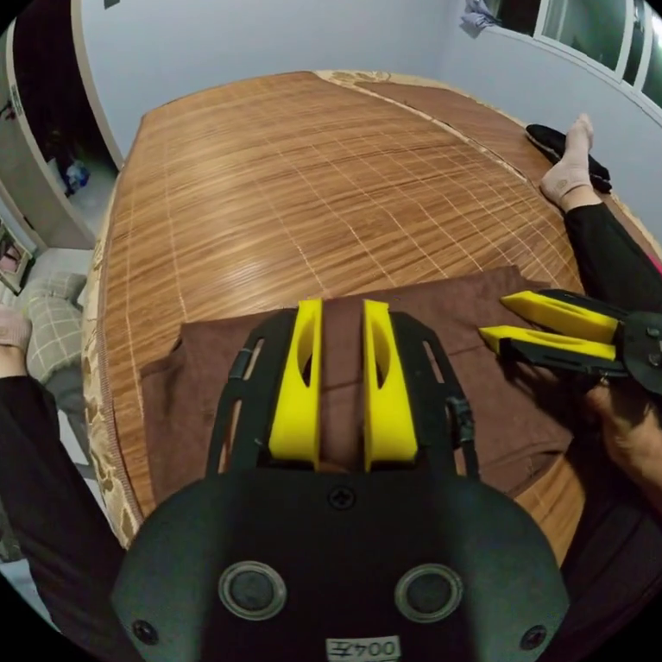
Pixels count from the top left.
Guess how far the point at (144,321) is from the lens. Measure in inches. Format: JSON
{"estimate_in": 9.2}
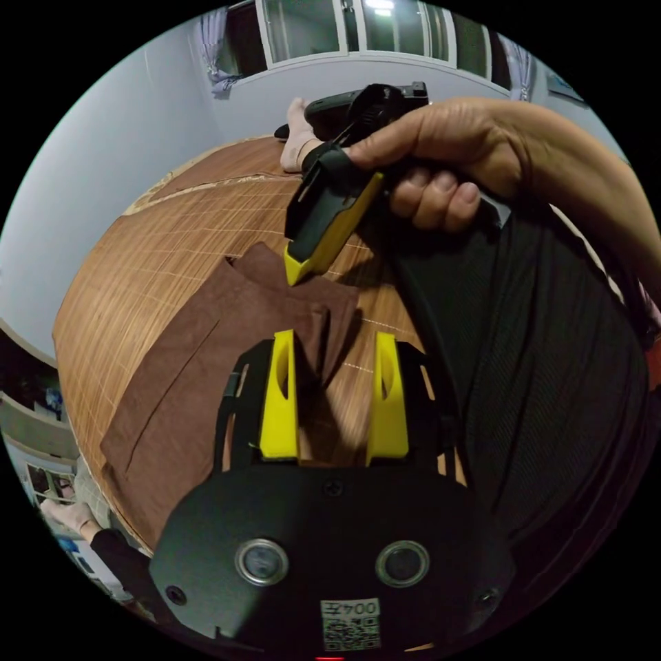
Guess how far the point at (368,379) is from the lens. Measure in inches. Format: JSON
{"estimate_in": 8.2}
